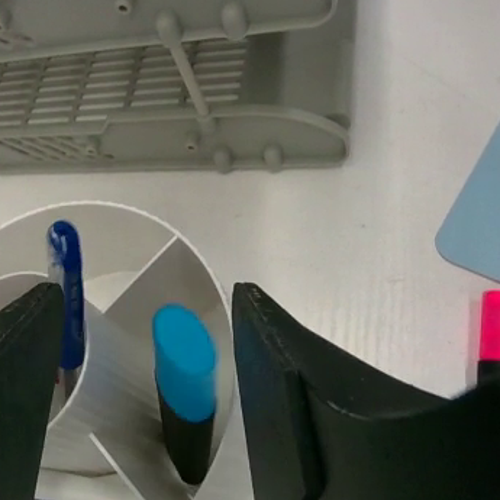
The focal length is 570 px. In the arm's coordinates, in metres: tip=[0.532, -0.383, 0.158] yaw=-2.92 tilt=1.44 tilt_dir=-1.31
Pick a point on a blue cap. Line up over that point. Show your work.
Blue cap: at (183, 365)
Where the gripper would land: (169, 322)
Offset right in the image ≈ 0.003 m
Offset up in the image ≈ -0.012 m
Image right, in the arm's axes = (cos(yaw), sin(yaw)) = (cos(-2.92), sin(-2.92)) = (-0.976, -0.220)
Image up, in the arm's axes = (-sin(yaw), cos(yaw)) = (0.220, -0.976)
Move = offset right * image right + offset up * image up = 0.003 * (-0.976, -0.220) + (-0.012) * (0.220, -0.976) = (-0.006, 0.011) m
New position = tip + move = (0.532, -0.383) + (-0.006, 0.011) = (0.526, -0.372) m
Length of the move = sqrt((-0.006)^2 + 0.011^2) = 0.013 m
Already lined up (within 0.02 m)? 0.013 < 0.02, so yes
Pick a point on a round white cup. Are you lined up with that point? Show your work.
Round white cup: at (135, 216)
Where the gripper would land: (169, 322)
Offset right in the image ≈ -0.026 m
Offset up in the image ≈ 0.064 m
Image right, in the arm's axes = (cos(yaw), sin(yaw)) = (cos(-2.92), sin(-2.92)) = (-0.976, -0.220)
Image up, in the arm's axes = (-sin(yaw), cos(yaw)) = (0.220, -0.976)
Move = offset right * image right + offset up * image up = -0.026 * (-0.976, -0.220) + 0.064 * (0.220, -0.976) = (0.039, -0.057) m
New position = tip + move = (0.532, -0.383) + (0.039, -0.057) = (0.571, -0.440) m
Length of the move = sqrt(0.039^2 + (-0.057)^2) = 0.069 m
Lined up (within 0.02 m)? 0.069 >= 0.02, so no
